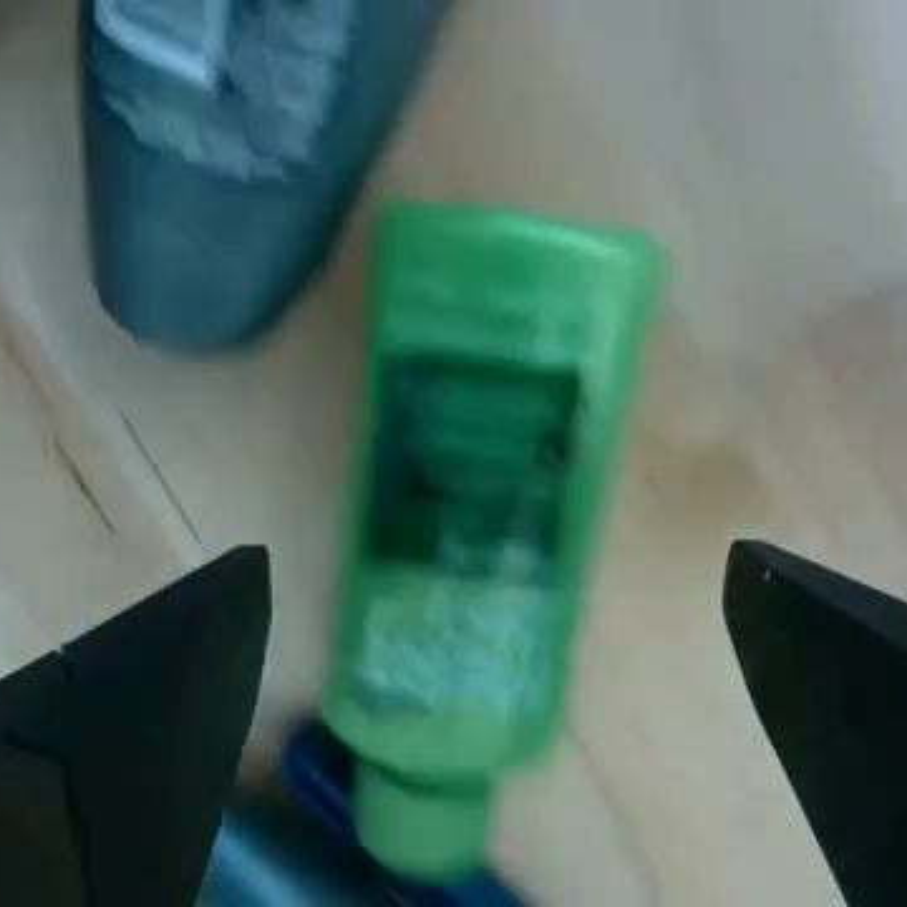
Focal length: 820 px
Input: Specify the displacement of the fingertips to the small green tube at 482,517, resolved along the gripper's left-right, up-down and forward-back axes. Give it in m.
Output: 0.005 m left, then 0.011 m up, then 0.000 m forward.
Input: Is the grey rounded tube at 222,152 less than 0.1 m away from the gripper tips or not?
a. No b. Yes
Output: b
